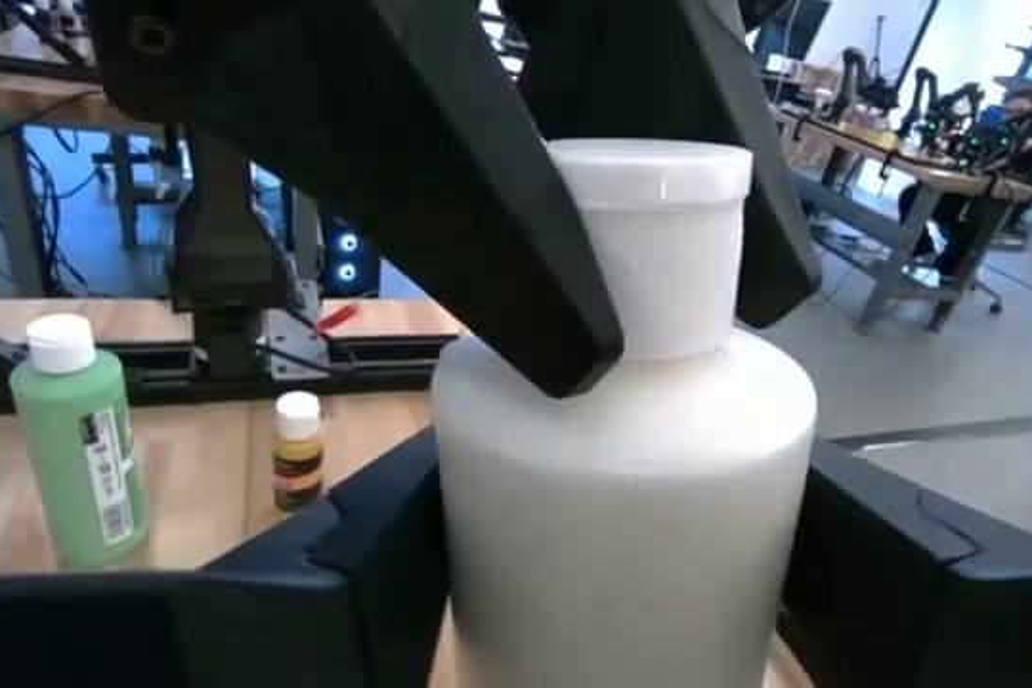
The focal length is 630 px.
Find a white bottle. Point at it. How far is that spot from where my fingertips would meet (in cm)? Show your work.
Where the fingertips would meet: at (619, 444), depth: about 10.9 cm
White bottle: at (623, 488), depth: about 6.4 cm
Forward = object depth - fingertip depth = 6.4 - 10.9 = -4.5 cm
Right of the fingertips: about -0.4 cm
Down from the fingertips: about -0.3 cm
Total distance = sqrt(forward^2 + right^2 + down^2) = sqrt((-4.5)^2 + (-0.4)^2 + (-0.3)^2) = 4.5 cm
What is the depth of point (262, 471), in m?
0.48
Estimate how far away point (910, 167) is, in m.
2.81
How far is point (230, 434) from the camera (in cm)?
51.3
